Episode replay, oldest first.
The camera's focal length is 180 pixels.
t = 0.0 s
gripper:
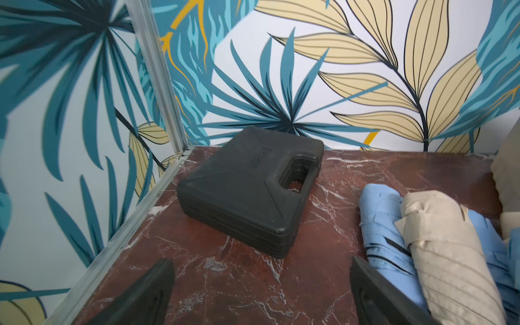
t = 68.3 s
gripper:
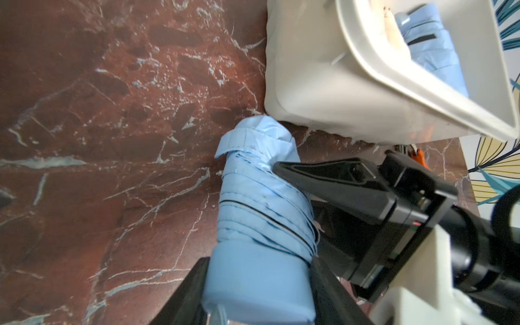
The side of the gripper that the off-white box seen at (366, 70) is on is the right.
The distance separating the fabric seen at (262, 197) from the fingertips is 3.7cm.
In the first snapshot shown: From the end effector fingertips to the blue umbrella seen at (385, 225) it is 22.4cm.
